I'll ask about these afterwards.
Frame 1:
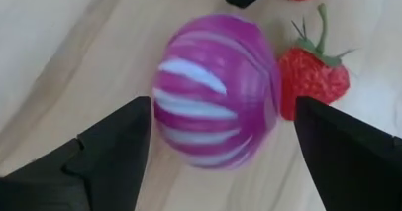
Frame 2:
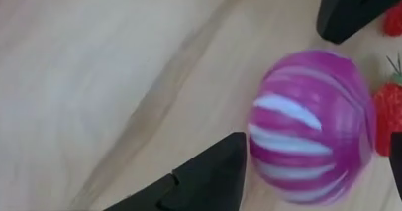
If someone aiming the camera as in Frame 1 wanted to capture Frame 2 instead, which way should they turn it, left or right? Left
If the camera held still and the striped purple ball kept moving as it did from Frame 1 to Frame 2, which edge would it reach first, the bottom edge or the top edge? The bottom edge
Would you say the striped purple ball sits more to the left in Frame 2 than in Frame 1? No
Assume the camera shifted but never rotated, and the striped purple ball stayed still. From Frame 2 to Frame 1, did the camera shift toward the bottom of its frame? Yes
